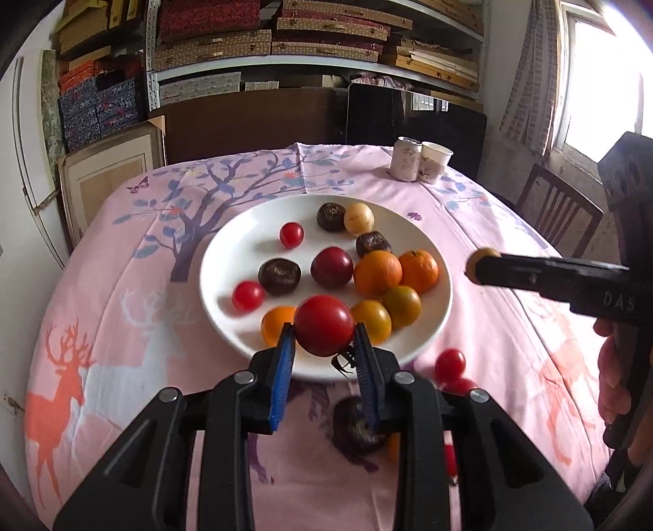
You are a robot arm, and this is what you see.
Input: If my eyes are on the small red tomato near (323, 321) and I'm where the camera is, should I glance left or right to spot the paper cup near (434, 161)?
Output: Right
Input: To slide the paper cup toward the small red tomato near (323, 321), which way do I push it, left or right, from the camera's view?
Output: Left
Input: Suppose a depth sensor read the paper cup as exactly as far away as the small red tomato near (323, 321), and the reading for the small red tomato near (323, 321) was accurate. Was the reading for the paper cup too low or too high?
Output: Too low
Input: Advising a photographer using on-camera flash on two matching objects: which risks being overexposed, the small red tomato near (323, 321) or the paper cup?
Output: The small red tomato
